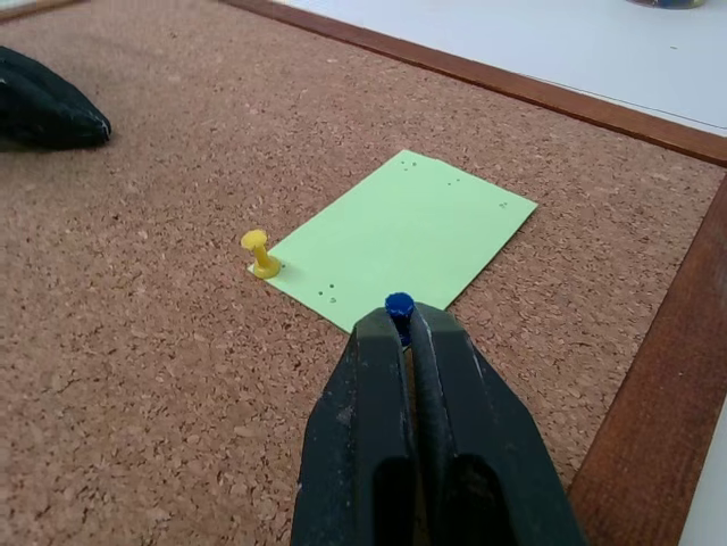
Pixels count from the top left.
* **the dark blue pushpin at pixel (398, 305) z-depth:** 4 in
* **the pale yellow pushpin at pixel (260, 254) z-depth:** 5 in
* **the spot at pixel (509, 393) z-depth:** 3 in
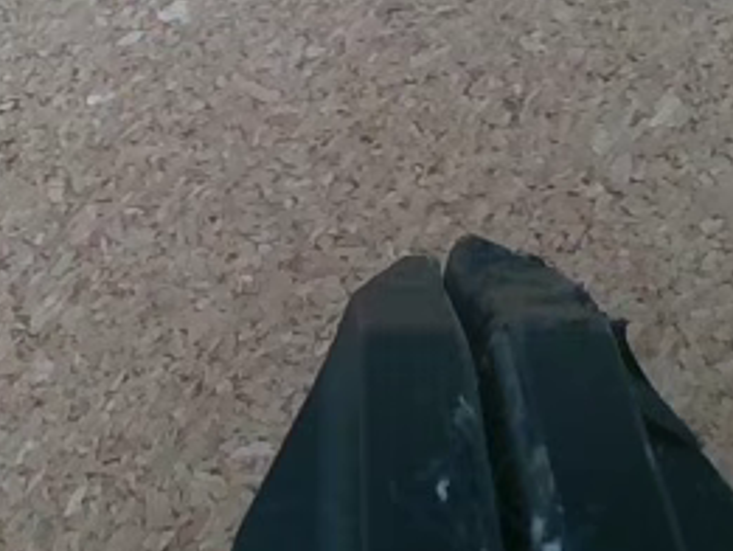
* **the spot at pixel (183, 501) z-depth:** 4 in
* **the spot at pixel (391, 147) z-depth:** 5 in
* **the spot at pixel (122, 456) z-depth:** 4 in
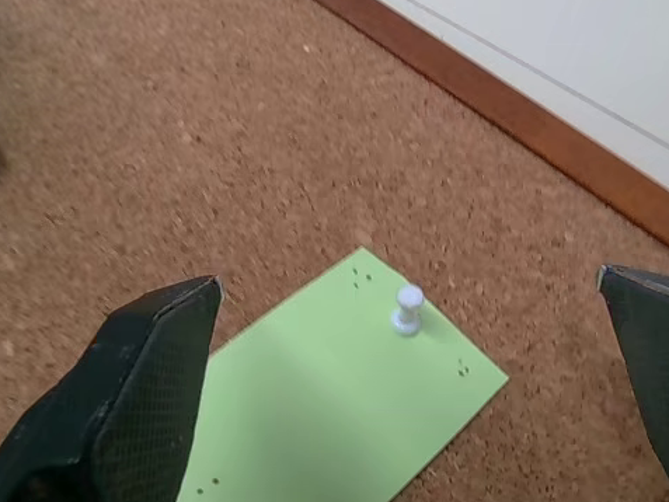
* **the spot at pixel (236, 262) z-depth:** 6 in
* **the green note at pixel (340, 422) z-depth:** 5 in
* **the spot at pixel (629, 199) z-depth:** 6 in
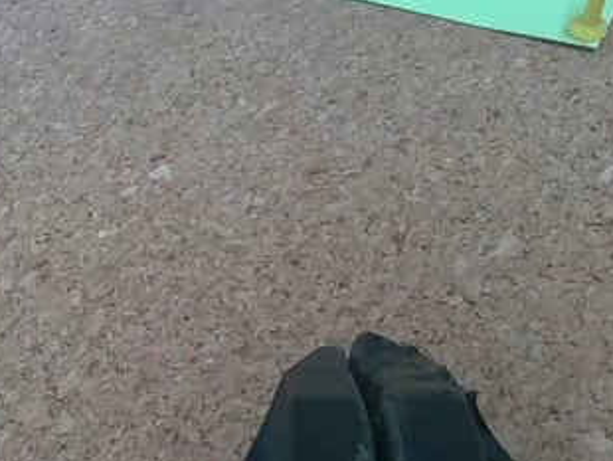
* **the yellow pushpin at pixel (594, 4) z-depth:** 7 in
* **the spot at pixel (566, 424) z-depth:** 4 in
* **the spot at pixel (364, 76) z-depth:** 6 in
